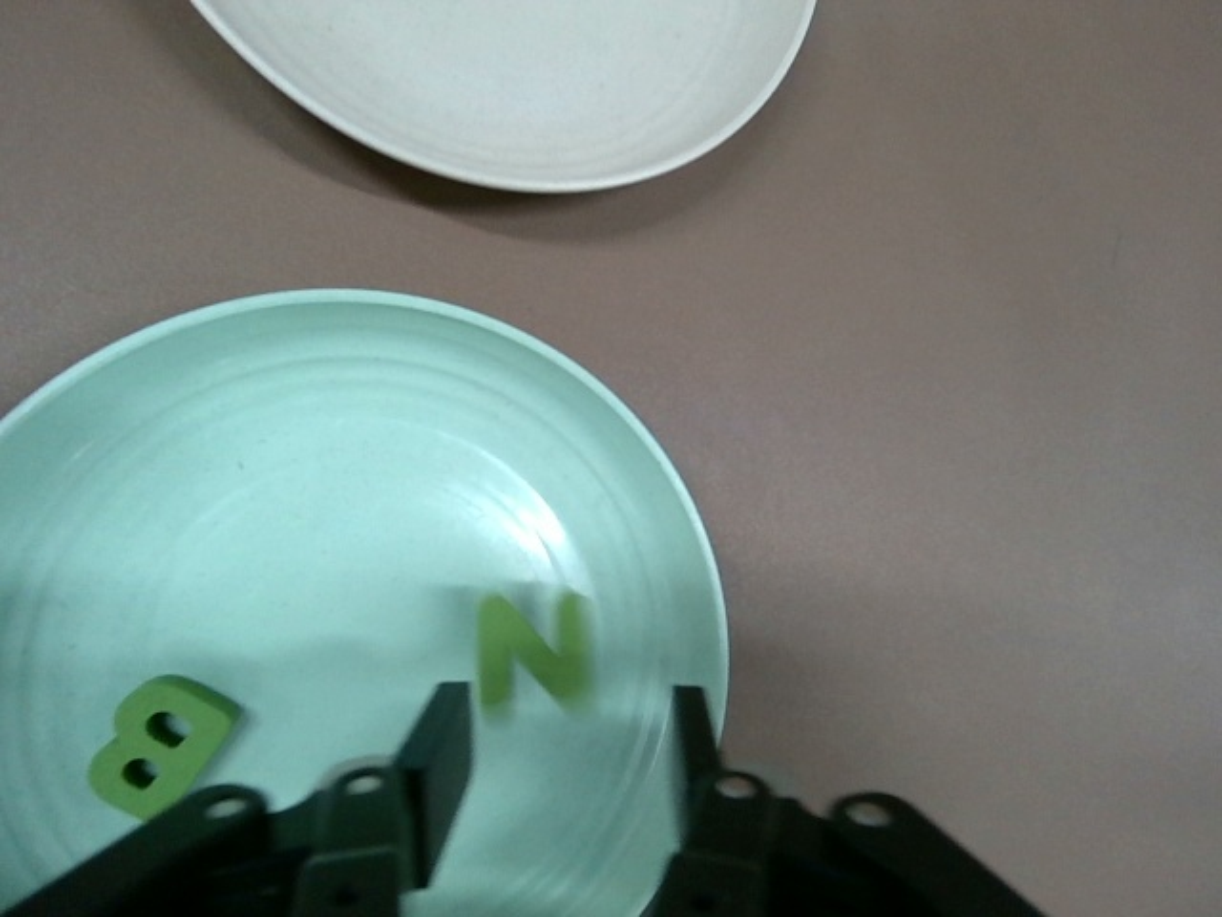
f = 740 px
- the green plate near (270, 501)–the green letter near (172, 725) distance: 0.060 m.
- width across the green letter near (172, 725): 0.023 m.
